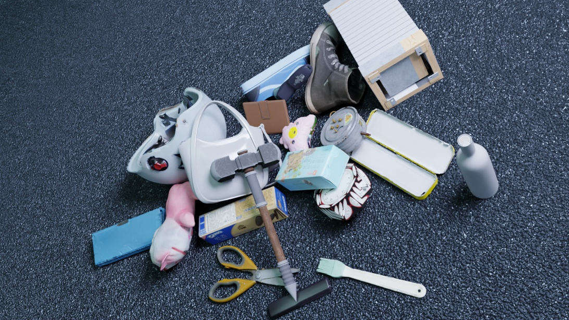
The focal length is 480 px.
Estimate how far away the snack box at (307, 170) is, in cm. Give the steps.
Edges: (279, 169), (346, 166)
Real size parallel to the image plane ≈ 14.1 cm
Apparent size = √((346 − 279)² + (169 − 166)²) = 67 px
Distance from the camera = focal length × real size / apparent size = 480 × 14.1 / 67 = 101.0 cm
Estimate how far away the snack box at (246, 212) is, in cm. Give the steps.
Edges: (198, 232), (286, 199)
Real size parallel to the image plane ≈ 21.1 cm
Apparent size = √((286 − 198)² + (232 − 199)²) = 94 px
Distance from the camera = focal length × real size / apparent size = 480 × 21.1 / 94 = 107.7 cm
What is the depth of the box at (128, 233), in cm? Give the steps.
Edges: (93, 246), (164, 219)
Real size parallel to the image plane ≈ 19.4 cm
Apparent size = √((164 − 93)² + (246 − 219)²) = 76 px
Distance from the camera = focal length × real size / apparent size = 480 × 19.4 / 76 = 122.5 cm
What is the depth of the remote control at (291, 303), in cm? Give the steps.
Edges: (268, 312), (329, 284)
Real size parallel to the image plane ≈ 13.3 cm
Apparent size = √((329 − 268)² + (312 − 284)²) = 67 px
Distance from the camera = focal length × real size / apparent size = 480 × 13.3 / 67 = 95.3 cm
